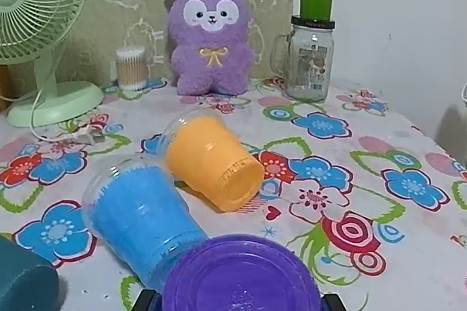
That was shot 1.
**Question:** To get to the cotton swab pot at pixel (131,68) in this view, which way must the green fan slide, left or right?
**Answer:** Right.

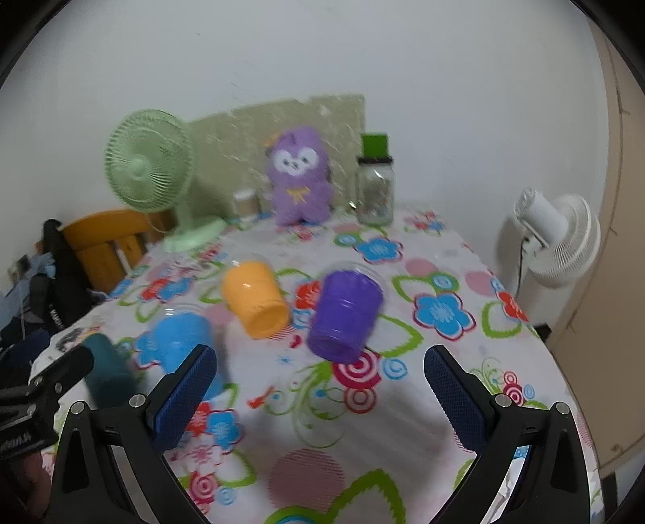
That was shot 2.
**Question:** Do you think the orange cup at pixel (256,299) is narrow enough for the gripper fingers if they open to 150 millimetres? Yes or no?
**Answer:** Yes.

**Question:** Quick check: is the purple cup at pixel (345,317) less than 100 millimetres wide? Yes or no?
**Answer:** Yes.

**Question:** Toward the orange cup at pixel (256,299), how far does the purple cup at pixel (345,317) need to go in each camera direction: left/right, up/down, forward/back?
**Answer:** Left: 88 millimetres, up: 12 millimetres, forward: 34 millimetres.

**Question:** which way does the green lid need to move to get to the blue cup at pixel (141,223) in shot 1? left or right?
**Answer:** Left.

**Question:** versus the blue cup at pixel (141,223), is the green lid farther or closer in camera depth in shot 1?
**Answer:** Farther.

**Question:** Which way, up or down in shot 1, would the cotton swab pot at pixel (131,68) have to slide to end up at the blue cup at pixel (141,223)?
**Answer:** Down.

